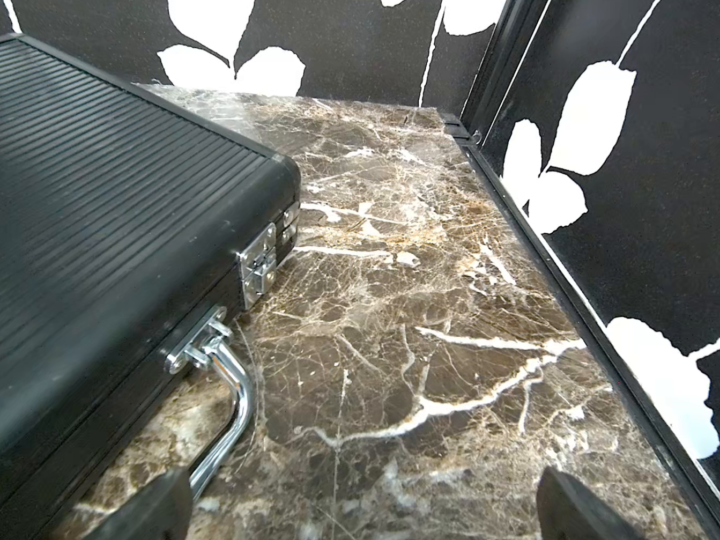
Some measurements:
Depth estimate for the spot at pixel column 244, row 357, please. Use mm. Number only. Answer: 183
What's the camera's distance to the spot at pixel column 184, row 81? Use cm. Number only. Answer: 33.8
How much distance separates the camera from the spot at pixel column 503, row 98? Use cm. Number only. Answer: 38.5
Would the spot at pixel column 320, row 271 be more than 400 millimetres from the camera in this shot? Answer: no
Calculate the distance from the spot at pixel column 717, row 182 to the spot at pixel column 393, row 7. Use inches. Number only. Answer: 10.9
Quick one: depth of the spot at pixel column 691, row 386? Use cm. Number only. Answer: 24.3
